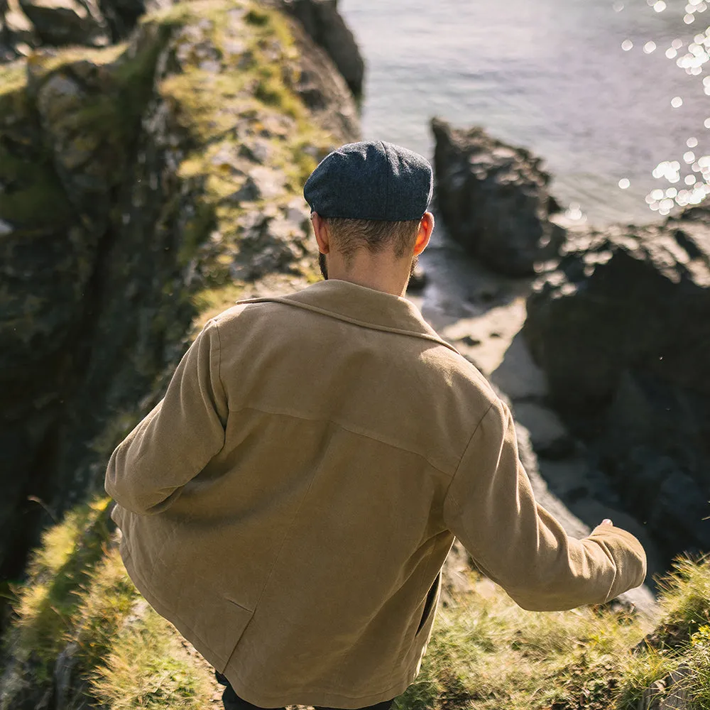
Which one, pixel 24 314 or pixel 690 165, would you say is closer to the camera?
pixel 24 314

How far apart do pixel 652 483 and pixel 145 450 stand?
7.23 metres

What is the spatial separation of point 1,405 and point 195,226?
12.6ft

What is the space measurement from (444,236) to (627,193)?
4.94m

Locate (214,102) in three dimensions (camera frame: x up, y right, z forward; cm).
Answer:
(302, -168, 847)

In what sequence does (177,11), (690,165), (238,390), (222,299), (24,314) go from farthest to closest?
1. (690,165)
2. (177,11)
3. (24,314)
4. (222,299)
5. (238,390)

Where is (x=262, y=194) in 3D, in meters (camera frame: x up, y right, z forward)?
(1.61, -0.93, 7.13)

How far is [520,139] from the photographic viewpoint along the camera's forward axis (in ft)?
65.1

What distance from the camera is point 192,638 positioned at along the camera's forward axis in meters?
2.54

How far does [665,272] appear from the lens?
8.52 meters

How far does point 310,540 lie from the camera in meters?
2.21

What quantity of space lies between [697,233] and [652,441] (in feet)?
8.44

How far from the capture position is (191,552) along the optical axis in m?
2.39

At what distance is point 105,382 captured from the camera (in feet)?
25.5

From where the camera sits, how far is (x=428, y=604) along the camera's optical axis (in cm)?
260

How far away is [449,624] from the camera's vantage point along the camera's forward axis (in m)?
3.88

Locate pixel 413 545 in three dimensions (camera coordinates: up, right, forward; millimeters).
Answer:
(-584, 179, 2168)

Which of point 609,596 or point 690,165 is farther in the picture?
point 690,165

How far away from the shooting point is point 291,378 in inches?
78.7

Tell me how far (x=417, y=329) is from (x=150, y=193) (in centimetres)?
735

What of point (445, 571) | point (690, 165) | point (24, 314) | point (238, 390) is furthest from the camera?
point (690, 165)

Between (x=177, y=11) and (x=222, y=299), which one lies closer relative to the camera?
(x=222, y=299)

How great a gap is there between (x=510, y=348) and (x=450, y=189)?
219 inches
